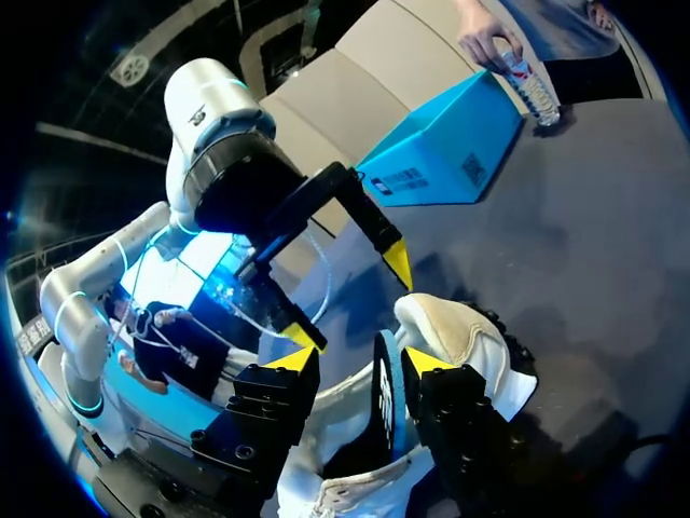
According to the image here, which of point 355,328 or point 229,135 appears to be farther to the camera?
point 355,328

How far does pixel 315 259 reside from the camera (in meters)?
1.930

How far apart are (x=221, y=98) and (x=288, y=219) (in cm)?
14.2

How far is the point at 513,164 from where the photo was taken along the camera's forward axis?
0.292 m

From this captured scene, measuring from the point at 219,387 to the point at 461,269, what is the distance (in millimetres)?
1371

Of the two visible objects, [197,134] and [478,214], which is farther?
[478,214]

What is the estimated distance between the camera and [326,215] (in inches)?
69.18

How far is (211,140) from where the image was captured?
0.458 feet

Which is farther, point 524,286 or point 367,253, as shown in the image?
point 367,253

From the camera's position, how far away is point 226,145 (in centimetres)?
9.6

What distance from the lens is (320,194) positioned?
154mm

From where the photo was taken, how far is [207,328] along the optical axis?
151.6 centimetres

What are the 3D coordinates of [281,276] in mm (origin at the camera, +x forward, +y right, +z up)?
(1933, -696, -101)

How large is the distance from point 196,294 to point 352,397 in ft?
5.878

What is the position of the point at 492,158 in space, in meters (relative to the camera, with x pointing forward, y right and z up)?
(0.315, 0.230, 0.187)

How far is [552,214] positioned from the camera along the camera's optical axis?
0.188 m

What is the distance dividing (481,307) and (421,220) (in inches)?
9.91

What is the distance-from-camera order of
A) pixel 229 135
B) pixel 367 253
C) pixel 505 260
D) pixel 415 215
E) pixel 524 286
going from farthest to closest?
pixel 367 253 → pixel 415 215 → pixel 505 260 → pixel 524 286 → pixel 229 135

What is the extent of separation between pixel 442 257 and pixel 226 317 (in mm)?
2035

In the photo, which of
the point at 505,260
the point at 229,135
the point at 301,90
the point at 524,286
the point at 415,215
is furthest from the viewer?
the point at 301,90

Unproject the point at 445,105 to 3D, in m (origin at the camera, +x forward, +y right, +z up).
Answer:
(0.461, 0.227, 0.425)

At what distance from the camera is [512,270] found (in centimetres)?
20.2

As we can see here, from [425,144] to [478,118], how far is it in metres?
0.136
